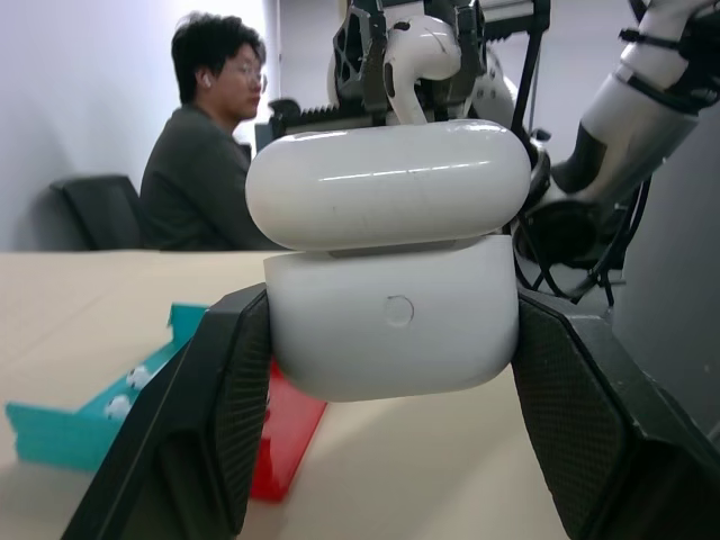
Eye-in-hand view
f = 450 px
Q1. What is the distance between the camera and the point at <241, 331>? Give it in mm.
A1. Approximately 74 mm

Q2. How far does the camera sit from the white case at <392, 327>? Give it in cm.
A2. Approximately 8.5 cm

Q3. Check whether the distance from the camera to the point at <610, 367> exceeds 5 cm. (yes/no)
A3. Yes

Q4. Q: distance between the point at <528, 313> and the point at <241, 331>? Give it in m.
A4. Approximately 0.056 m

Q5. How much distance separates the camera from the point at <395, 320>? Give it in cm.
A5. Approximately 8.5 cm

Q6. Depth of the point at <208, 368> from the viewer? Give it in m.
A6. Approximately 0.066 m

